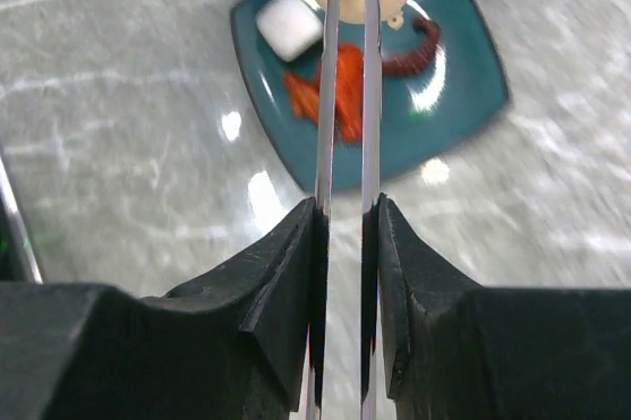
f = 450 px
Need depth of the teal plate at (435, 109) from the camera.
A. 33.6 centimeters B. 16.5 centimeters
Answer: A
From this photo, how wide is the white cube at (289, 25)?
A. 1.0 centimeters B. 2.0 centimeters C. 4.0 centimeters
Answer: C
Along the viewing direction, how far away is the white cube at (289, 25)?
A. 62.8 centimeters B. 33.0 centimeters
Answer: B
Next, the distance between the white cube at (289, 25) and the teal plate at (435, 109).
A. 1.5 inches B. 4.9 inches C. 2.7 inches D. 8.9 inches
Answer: B
